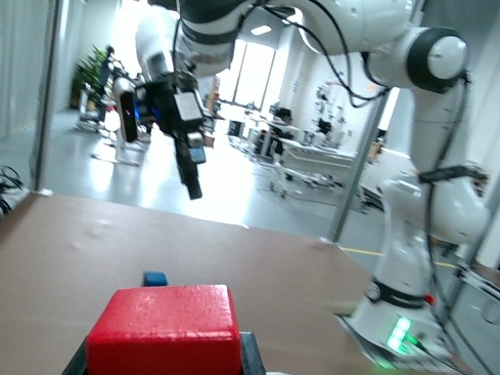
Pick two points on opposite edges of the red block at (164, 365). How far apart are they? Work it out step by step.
Actual span ≈ 4.9 cm
Endpoints: (88, 365), (240, 365)
Span in pixels = 240 - 88 = 152 px
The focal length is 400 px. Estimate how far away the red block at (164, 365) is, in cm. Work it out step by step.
Distance from the camera = focal length × actual span / span in pixels = 400 × 4.9 / 152 = 12.9 cm
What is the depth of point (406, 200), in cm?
85.7
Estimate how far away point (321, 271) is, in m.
1.320
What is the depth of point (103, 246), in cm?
113.8
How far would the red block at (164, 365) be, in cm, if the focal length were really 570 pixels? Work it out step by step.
Distance from the camera = focal length × actual span / span in pixels = 570 × 4.9 / 152 = 18.4 cm
